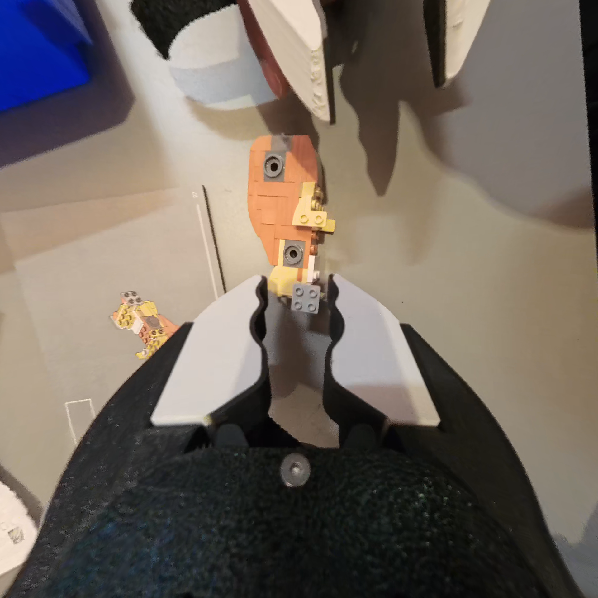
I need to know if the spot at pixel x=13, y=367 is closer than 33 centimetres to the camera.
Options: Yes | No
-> Yes
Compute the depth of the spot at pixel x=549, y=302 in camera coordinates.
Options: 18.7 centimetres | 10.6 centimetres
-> 18.7 centimetres
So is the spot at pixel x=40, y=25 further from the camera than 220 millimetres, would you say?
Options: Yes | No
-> No
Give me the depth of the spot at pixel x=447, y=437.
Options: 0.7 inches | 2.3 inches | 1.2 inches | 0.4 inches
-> 2.3 inches
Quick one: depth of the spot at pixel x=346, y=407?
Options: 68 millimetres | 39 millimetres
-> 68 millimetres
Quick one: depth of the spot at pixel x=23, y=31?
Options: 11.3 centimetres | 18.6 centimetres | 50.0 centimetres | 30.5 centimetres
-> 11.3 centimetres
